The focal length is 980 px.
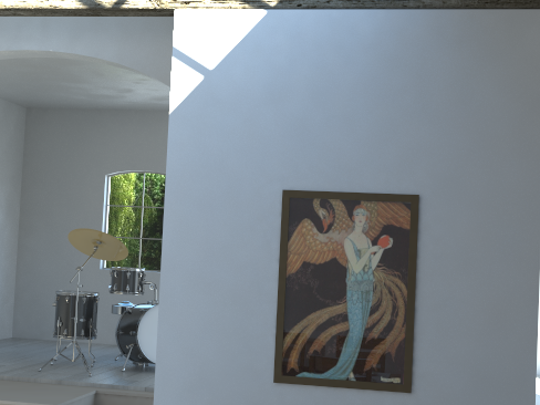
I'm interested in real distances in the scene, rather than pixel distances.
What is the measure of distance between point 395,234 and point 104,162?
24.9 ft

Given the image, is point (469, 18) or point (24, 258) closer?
point (469, 18)

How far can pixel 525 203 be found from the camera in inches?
203

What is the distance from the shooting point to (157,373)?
5.44 meters

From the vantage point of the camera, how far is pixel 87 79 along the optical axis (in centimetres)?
1013

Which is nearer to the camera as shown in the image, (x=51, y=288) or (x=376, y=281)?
(x=376, y=281)

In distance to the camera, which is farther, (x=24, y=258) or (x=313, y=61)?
(x=24, y=258)

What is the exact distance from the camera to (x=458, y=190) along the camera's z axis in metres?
5.22

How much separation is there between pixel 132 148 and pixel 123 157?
0.52 ft

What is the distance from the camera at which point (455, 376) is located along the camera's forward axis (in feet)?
17.0

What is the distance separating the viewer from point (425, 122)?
5273 millimetres

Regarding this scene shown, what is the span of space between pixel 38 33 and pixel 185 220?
2.39 metres

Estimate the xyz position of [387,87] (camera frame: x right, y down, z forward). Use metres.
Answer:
(0.64, -0.62, 5.32)

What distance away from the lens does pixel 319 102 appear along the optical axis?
5375 mm

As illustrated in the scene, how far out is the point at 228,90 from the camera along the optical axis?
5.47m

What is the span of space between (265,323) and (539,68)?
6.54 feet

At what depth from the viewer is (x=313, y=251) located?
533 cm

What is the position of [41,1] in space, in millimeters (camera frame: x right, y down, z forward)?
(-1340, -1178, 5712)

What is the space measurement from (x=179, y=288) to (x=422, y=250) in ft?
4.41

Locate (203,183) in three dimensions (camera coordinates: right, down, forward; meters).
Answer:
(-0.37, -0.11, 5.46)

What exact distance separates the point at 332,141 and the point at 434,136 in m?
0.54
